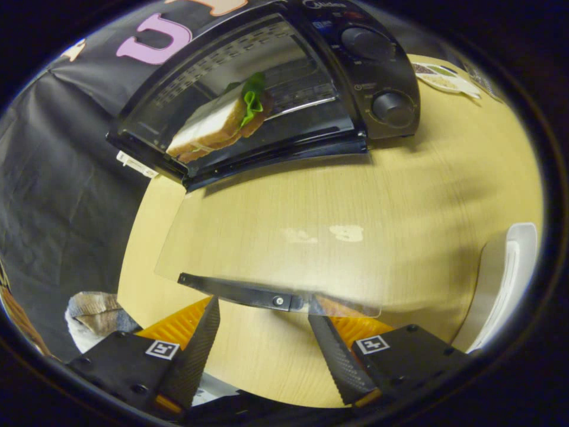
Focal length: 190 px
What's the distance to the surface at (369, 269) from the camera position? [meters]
It's 0.142 m away.
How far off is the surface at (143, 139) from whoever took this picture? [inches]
I'd estimate 7.5 in.
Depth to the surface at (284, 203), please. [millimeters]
212 mm.
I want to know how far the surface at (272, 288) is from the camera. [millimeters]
171 mm or so.
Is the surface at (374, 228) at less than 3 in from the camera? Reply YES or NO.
NO
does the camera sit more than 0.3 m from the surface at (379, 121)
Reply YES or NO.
NO
